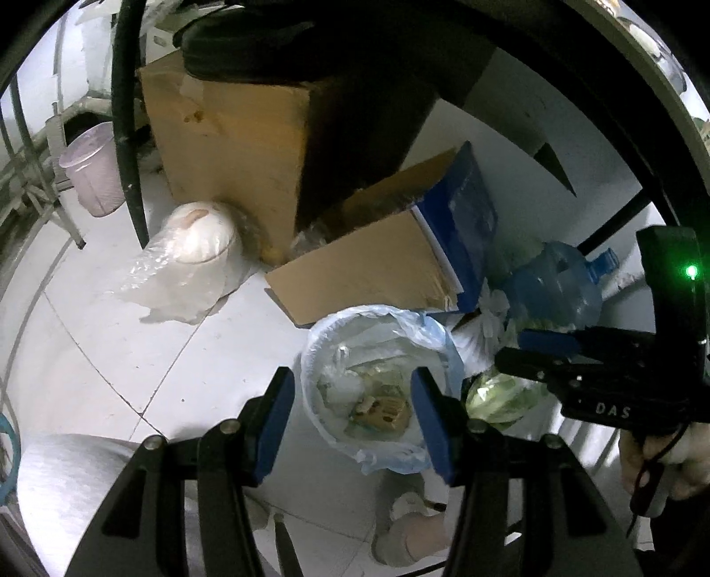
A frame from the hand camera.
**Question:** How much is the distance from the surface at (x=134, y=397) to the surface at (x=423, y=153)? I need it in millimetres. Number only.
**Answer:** 832

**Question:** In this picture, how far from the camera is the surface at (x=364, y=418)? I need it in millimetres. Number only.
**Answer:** 457

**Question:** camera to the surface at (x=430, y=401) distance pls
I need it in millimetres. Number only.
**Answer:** 93

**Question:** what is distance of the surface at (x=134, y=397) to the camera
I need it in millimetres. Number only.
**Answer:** 457

